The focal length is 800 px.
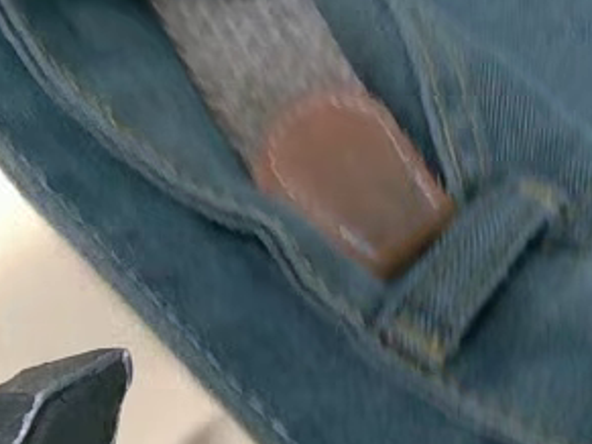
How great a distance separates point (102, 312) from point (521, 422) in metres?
0.072

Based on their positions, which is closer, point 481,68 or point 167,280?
point 167,280

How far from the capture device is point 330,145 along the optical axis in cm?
14.8

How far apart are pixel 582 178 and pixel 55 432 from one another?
0.118m

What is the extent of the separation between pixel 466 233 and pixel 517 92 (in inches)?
1.74

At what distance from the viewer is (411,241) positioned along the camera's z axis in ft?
0.458

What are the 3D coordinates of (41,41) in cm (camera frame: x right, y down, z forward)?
(-4.5, -3.1, 14.6)

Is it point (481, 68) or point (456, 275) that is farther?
point (481, 68)

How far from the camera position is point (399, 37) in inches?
6.92

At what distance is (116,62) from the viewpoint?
155 mm

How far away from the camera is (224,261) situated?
0.451ft

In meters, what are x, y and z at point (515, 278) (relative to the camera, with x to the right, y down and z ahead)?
(0.039, 0.010, 0.141)

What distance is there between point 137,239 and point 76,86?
3.1cm

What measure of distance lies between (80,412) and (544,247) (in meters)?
0.094

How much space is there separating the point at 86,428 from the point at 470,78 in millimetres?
116

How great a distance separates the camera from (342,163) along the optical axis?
0.146 metres

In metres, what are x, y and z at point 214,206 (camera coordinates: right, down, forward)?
(-0.014, -0.002, 0.140)

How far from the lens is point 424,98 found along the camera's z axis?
16.6 cm

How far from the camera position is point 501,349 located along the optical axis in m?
0.133

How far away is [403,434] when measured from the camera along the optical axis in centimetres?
12.5
